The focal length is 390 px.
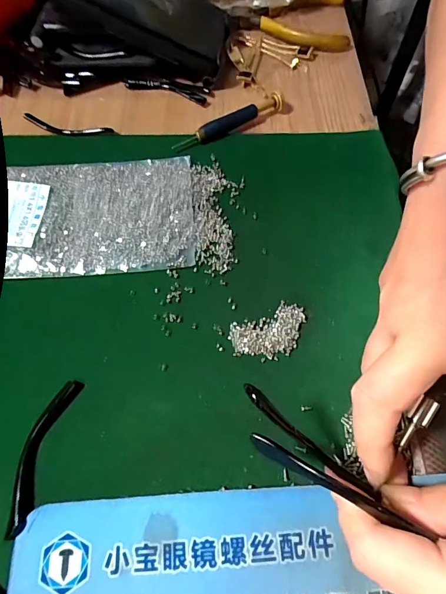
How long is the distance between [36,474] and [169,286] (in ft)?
0.39

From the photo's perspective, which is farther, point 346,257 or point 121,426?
point 346,257

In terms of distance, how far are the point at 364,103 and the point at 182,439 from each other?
0.29 metres

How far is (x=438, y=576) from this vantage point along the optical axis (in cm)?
12.4

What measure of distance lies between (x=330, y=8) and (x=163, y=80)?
0.624ft

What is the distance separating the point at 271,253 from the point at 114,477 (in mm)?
154

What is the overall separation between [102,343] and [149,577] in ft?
0.38

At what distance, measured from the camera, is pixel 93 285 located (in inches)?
9.37

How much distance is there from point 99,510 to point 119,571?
27 millimetres

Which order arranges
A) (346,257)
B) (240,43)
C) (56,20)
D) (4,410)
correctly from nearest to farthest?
1. (4,410)
2. (346,257)
3. (56,20)
4. (240,43)

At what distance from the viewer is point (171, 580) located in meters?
0.17

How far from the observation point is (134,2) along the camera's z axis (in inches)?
13.85

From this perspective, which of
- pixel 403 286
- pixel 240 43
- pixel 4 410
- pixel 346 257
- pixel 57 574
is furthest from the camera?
pixel 240 43

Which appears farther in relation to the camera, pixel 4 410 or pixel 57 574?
pixel 4 410

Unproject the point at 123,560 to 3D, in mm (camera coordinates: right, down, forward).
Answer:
(-44, 117, 174)

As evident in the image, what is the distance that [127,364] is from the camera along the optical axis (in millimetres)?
217

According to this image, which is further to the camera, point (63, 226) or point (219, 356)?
point (63, 226)

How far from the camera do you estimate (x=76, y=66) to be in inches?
12.69

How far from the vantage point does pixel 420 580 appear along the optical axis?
0.12 m

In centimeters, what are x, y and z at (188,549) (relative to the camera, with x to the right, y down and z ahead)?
(-1.5, 11.2, 17.4)

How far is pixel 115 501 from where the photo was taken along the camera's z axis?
0.18 meters

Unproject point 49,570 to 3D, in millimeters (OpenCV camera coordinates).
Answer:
(-76, 120, 172)

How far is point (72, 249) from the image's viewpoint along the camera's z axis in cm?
24.7
